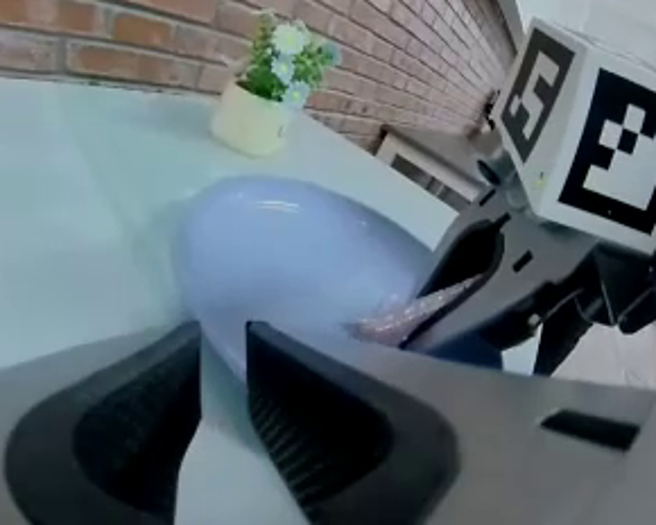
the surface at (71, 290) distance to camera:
16 cm
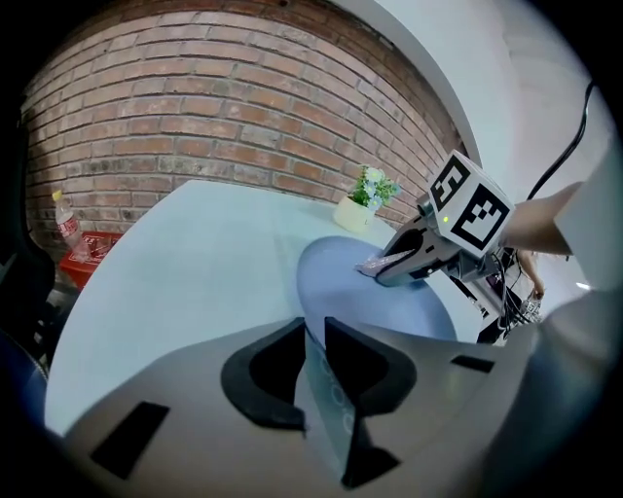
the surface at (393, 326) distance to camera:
15 cm
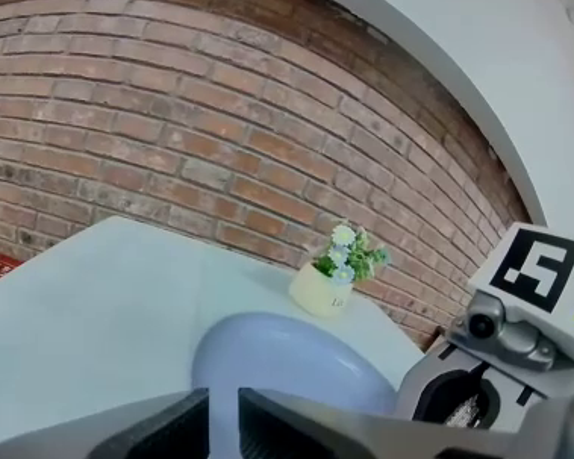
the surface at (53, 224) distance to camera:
39 cm
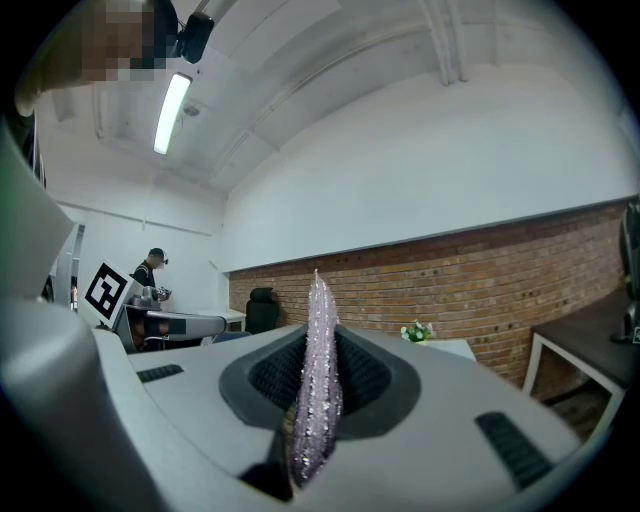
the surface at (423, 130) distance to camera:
82 cm
